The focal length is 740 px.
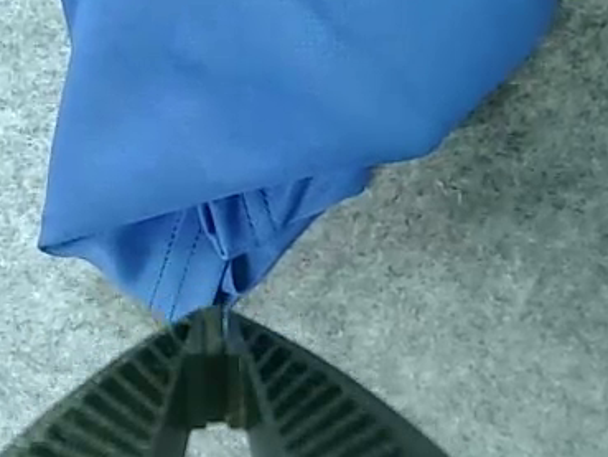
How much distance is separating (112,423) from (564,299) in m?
0.155

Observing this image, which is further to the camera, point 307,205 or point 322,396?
point 307,205

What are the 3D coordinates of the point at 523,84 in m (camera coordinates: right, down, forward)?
(0.062, -0.041, 0.214)

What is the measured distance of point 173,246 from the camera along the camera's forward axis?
0.215m

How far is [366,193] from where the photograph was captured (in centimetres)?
22.3

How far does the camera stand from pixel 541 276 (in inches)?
8.58

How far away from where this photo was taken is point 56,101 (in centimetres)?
23.3

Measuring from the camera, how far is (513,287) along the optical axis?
219mm

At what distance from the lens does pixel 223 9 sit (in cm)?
16.7

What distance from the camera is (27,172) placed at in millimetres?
237

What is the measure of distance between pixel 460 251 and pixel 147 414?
137 millimetres

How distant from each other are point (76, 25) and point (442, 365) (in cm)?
14.0

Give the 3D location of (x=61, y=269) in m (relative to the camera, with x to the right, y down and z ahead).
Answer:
(-0.079, 0.013, 0.239)

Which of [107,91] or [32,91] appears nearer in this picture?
[107,91]

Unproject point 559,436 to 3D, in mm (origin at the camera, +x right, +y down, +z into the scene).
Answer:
(73, 59, 220)

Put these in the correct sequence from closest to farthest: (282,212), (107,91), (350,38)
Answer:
(350,38), (107,91), (282,212)

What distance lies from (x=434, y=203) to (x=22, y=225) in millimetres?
132

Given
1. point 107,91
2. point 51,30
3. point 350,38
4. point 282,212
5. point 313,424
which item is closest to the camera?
point 313,424

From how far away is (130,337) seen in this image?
23.8 centimetres

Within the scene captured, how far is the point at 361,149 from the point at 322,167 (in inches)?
0.48

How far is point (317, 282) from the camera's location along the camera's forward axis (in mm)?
228

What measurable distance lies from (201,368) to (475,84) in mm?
96

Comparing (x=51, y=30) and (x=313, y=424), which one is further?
(x=51, y=30)
